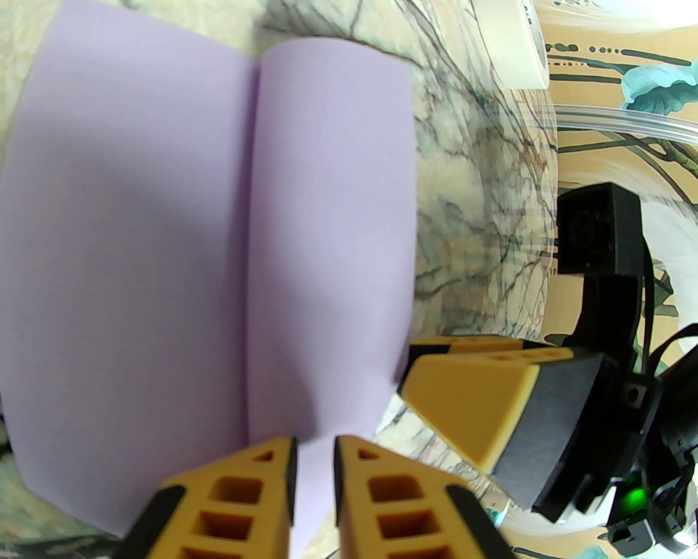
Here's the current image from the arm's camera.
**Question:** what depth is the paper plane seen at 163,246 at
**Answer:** Roughly 2.7 inches

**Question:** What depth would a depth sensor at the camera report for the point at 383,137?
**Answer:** Roughly 3.3 inches

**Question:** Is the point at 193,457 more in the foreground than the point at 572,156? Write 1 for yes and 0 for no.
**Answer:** 1

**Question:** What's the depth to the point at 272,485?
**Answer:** Roughly 2.5 inches

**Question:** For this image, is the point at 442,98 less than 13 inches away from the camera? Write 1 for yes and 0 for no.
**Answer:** 1

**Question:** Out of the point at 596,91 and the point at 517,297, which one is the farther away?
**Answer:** The point at 596,91

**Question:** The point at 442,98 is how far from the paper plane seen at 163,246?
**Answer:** Roughly 5.6 inches

